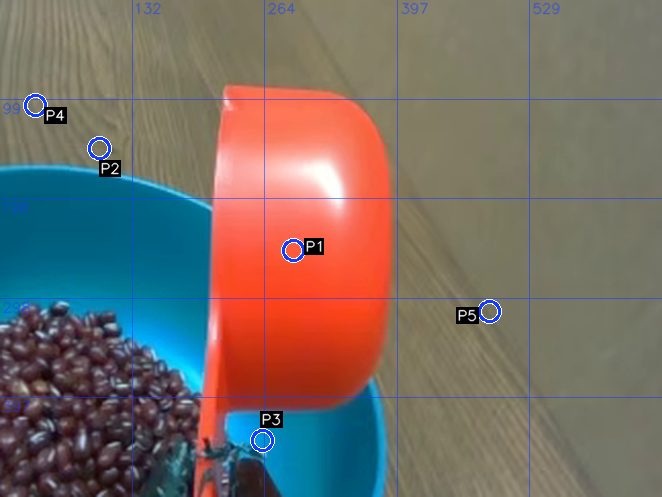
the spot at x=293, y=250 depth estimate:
101 mm
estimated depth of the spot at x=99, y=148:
423 mm
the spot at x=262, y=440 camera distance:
240 mm
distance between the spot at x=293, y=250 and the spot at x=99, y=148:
360 mm
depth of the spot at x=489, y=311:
482 mm
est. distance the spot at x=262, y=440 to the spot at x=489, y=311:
277 mm
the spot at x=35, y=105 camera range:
426 mm
